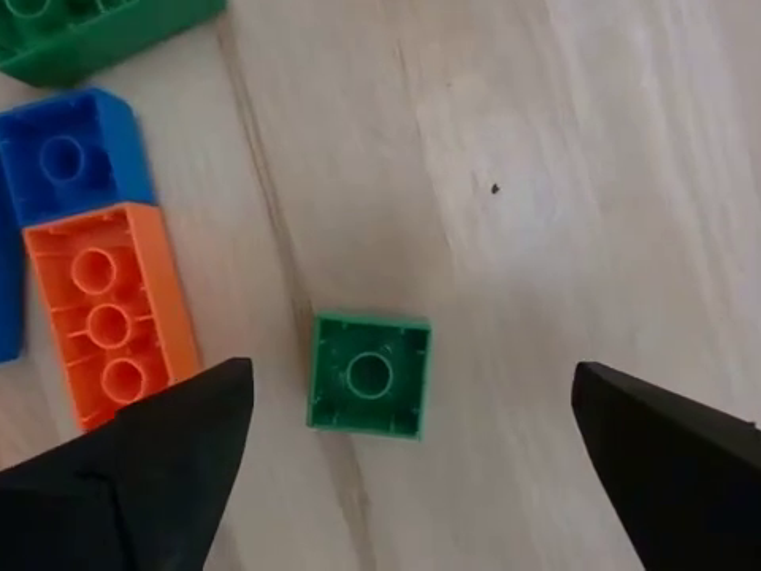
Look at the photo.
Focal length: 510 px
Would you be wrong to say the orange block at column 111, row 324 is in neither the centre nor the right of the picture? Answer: no
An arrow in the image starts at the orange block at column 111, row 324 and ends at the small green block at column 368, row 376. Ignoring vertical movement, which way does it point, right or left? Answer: right
